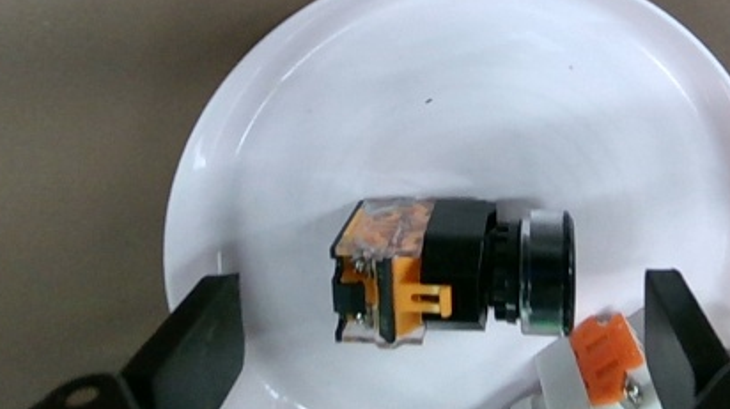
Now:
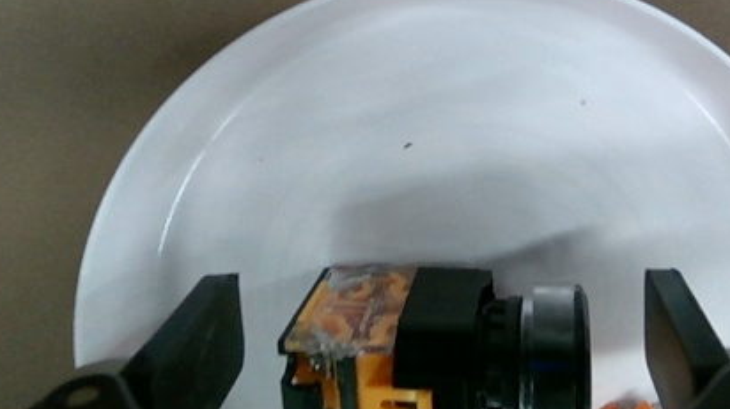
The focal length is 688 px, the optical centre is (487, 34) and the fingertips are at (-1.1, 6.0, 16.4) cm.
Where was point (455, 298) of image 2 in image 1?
[468, 220]
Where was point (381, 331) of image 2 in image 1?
[411, 242]
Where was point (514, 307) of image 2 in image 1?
[515, 227]
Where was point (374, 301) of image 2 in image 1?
[402, 223]
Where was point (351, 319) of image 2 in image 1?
[385, 234]
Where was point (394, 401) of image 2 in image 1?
[421, 294]
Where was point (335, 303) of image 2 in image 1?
[372, 224]
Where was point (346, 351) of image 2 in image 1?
[384, 254]
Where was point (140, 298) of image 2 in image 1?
[212, 222]
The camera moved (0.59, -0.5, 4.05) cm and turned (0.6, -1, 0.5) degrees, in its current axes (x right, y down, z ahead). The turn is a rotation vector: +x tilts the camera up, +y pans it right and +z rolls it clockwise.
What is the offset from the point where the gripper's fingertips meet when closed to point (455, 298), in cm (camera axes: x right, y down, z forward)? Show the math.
In image 1: (468, 220)
Lens distortion: small
Corrected for the turn = (468, 220) rotated by (-0.6, 1, -0.5) degrees = (482, 228)
Parallax in y = 228 - 298 = -70 px
Pixels from centre = 228 - 34 = 194 px
Depth = (focal length · move down - pixels from centre · move ahead) / parallax = (688 · (-0.5) - 194 · 4.05) / (-70) = (-344 - 785.7) / (-70) = -1129.7 / (-70) = 16.1 cm
Right of the camera = (x - centre x) · depth / focal length = (455 - 487) · 16.1 / 688 = -0.7 cm
Down from the camera = (y - centre y) · depth / focal length = (298 - 34) · 16.1 / 688 = 6.2 cm
From the fingertips = (right, down, depth) - fingertips = (-0.7, 6.2, 16.1) - (-1.1, 6.0, 16.4) = (0.4, 0.2, -0.3) cm
Is that point where the fingertips would close? yes
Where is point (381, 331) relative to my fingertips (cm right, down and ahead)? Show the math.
In image 1: (411, 242)
Lens distortion: small
Corrected for the turn = (411, 242) rotated by (-0.6, 1, -0.5) degrees = (425, 250)
Parallax in y = 250 - 331 = -81 px
Pixels from centre = 250 - 34 = 216 px
Depth = (focal length · move down - pixels from centre · move ahead) / parallax = (688 · (-0.5) - 216 · 4.05) / (-81) = (-344 - 874.8) / (-81) = -1218.8 / (-81) = 15.0 cm
Right of the camera = (x - centre x) · depth / focal length = (381 - 487) · 15.0 / 688 = -2.3 cm
Down from the camera = (y - centre y) · depth / focal length = (331 - 34) · 15.0 / 688 = 6.5 cm
From the fingertips = (right, down, depth) - fingertips = (-2.3, 6.5, 15.0) - (-1.1, 6.0, 16.4) = (-1.2, 0.5, -1.4) cm
Is that point where the fingertips would close? yes
